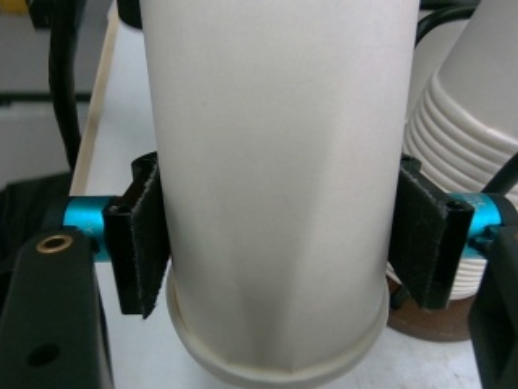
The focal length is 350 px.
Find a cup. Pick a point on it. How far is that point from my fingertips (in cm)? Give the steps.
Where the fingertips would meet: pixel (271, 214), depth ≈ 11.2 cm
Cup: pixel (277, 162), depth ≈ 6.8 cm
Forward = object depth - fingertip depth = 6.8 - 11.2 = -4.4 cm
Right of the fingertips ≈ -0.2 cm
Down from the fingertips ≈ -1.3 cm
Distance = √(forward² + right² + down²) = √((-4.4)² + (-0.2)² + (-1.3)²) = 4.6 cm
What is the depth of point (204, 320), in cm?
8.9
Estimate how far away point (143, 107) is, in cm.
31.4
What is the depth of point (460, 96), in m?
0.133
